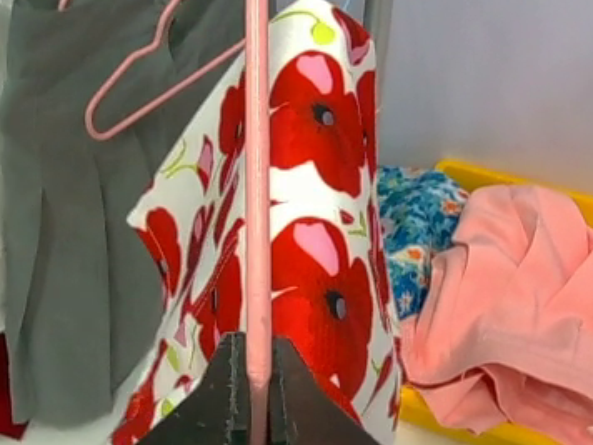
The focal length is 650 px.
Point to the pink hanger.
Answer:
[255, 107]

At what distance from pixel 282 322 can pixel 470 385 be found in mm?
427

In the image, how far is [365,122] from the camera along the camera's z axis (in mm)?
265

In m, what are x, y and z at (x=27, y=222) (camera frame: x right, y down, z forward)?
(-0.192, 0.000, 0.458)

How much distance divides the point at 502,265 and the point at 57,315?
42.7cm

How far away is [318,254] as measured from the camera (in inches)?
8.18

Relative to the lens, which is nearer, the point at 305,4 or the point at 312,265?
the point at 312,265

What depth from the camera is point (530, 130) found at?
2.627 ft

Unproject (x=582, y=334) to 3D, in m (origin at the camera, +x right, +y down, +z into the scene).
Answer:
(0.265, 0.104, 0.609)

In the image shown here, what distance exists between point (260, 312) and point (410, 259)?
596 millimetres

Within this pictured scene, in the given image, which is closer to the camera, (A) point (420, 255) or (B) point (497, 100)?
(A) point (420, 255)

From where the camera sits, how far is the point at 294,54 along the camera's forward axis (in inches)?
10.25

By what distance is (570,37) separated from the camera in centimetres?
72.1

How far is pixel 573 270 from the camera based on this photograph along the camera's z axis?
67.3 centimetres

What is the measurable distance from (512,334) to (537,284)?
78 millimetres

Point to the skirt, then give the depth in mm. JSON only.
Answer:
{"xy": [308, 142], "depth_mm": 235}

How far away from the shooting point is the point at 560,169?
2.700 feet

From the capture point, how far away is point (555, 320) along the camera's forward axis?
64.0 centimetres

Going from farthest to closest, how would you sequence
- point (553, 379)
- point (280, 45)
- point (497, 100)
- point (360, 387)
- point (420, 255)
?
point (497, 100)
point (420, 255)
point (553, 379)
point (280, 45)
point (360, 387)
